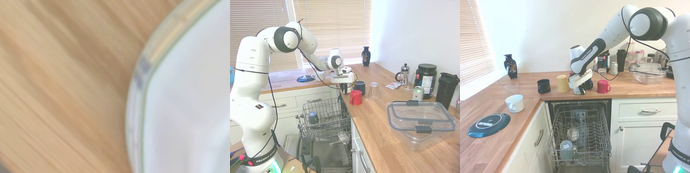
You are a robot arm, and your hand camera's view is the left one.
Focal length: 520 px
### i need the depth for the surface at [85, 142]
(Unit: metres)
~0.143 metres

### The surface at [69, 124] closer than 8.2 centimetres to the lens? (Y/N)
N

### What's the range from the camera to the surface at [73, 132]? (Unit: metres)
~0.142 metres

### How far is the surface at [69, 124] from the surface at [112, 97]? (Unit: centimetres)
~1.4 centimetres

